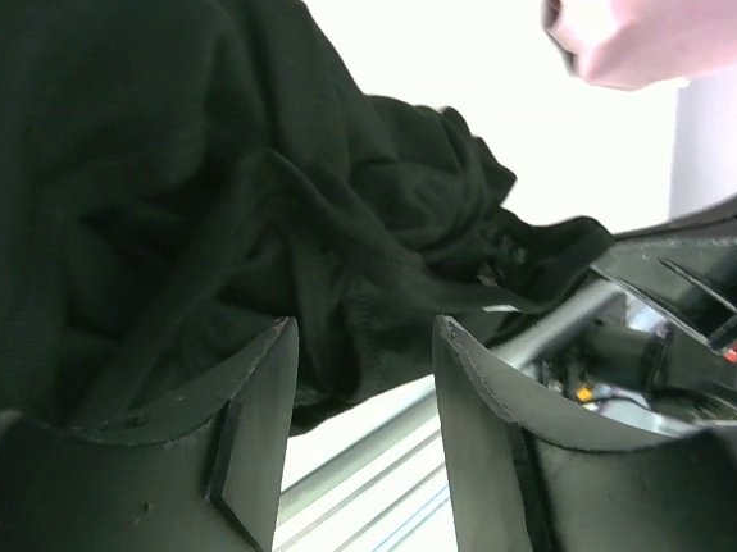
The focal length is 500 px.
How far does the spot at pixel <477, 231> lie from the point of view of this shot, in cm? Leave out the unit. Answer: 26.6
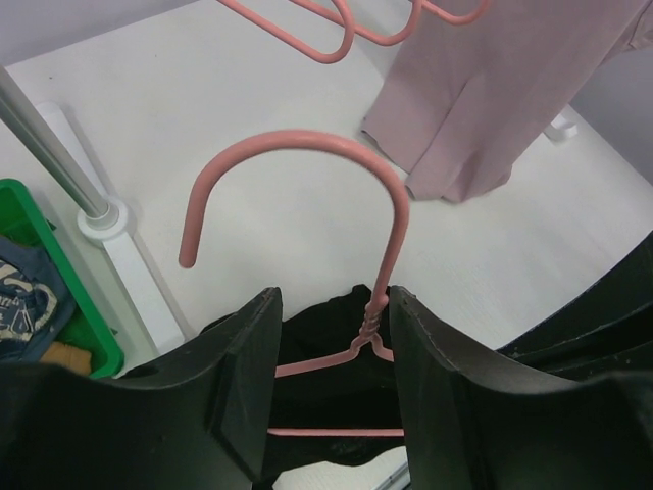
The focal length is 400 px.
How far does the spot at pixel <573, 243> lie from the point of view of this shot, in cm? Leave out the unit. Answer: 55.1
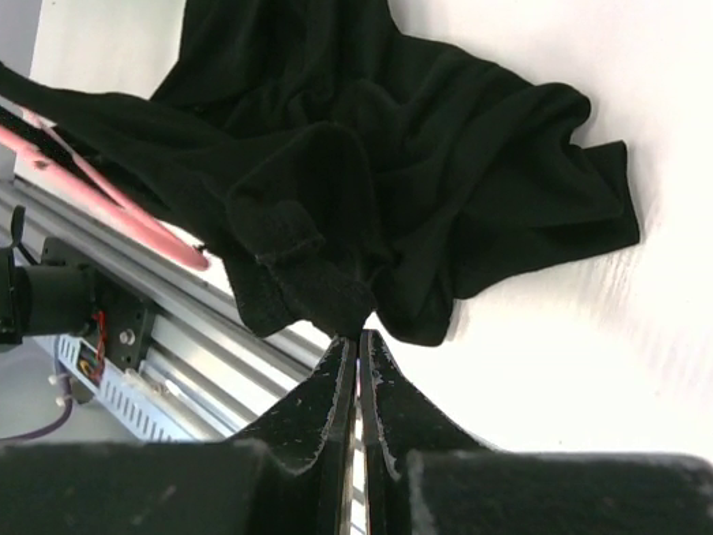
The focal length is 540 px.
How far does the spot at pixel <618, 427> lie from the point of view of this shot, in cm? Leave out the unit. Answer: 24.1
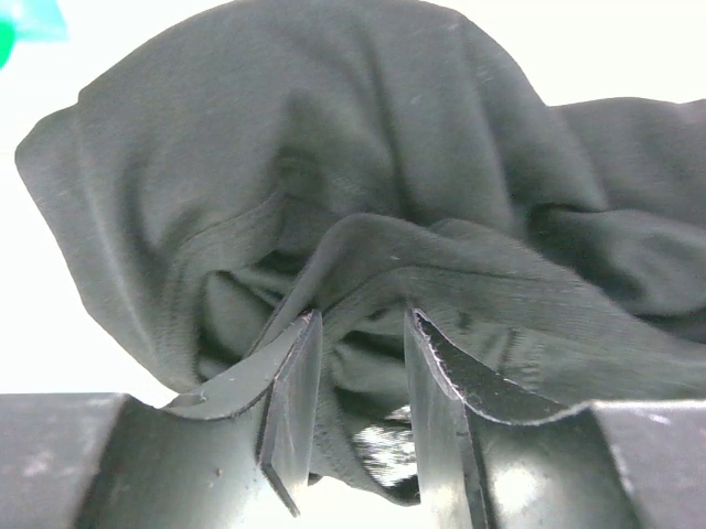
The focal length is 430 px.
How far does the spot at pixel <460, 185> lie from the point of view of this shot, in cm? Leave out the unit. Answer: 13.1
